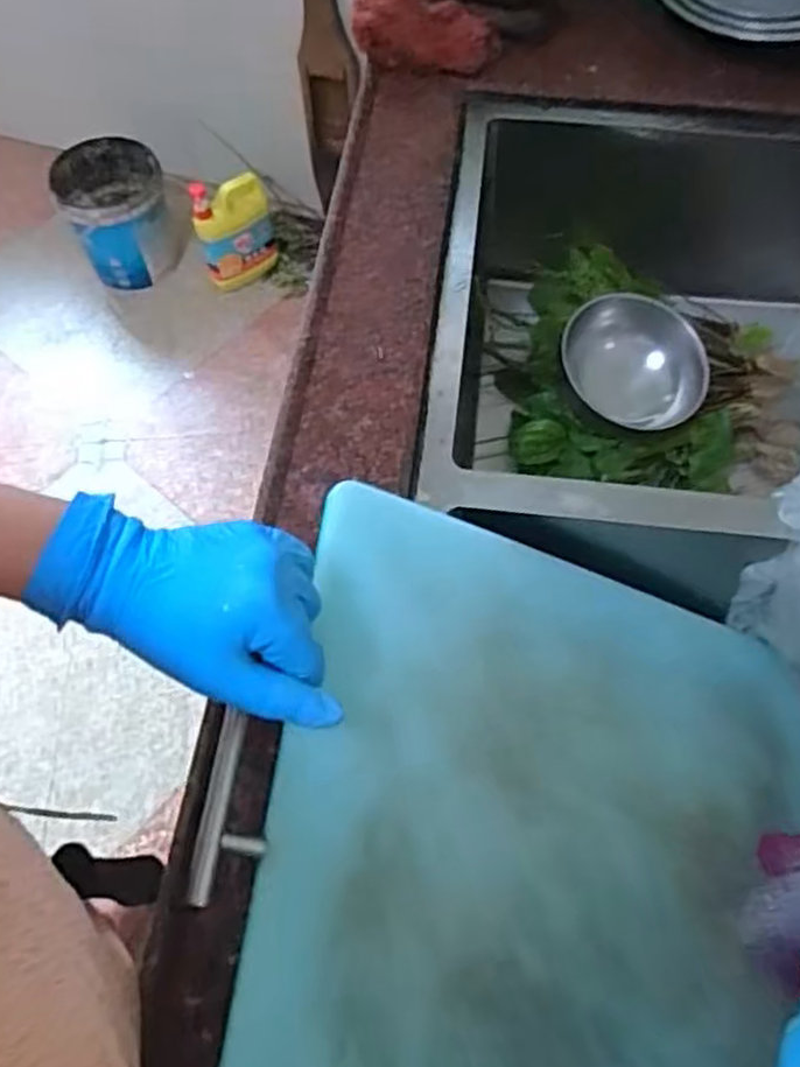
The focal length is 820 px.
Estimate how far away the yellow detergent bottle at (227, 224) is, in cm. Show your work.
Edges: (224, 181), (245, 286)
Actual span ≈ 21.2 cm
Apparent span = √((245 − 224)² + (286 − 181)²) = 107 px
Distance from the camera = focal length × actual span ÷ apparent span = 820 × 21.2 ÷ 107 = 162.5 cm
